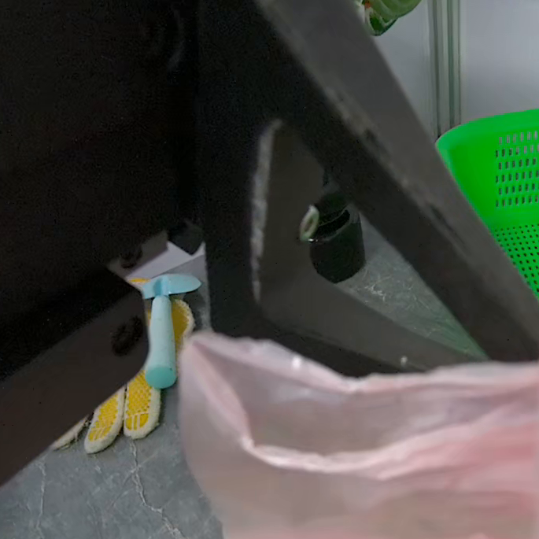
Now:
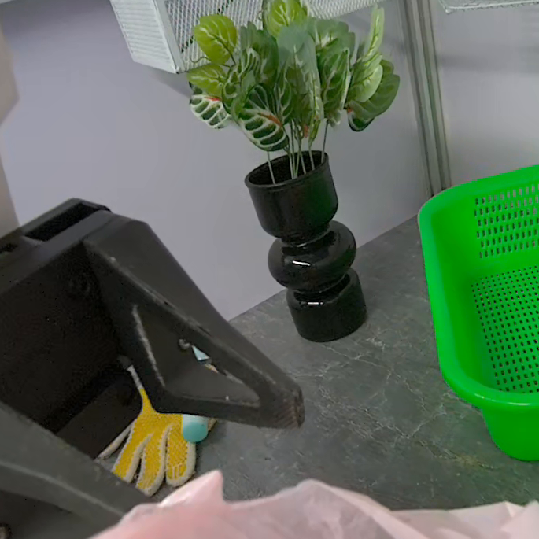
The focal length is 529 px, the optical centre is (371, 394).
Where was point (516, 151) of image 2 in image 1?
out of view
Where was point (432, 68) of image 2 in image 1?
out of view
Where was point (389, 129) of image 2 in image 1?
[401, 50]
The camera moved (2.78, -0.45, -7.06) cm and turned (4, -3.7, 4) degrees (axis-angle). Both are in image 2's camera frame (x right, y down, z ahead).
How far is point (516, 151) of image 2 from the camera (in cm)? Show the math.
Same point in image 1: out of view, so can't triangulate
Depth ≈ 73.9 cm
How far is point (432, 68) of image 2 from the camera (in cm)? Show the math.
Same point in image 1: out of view, so can't triangulate
Depth ≈ 78.6 cm
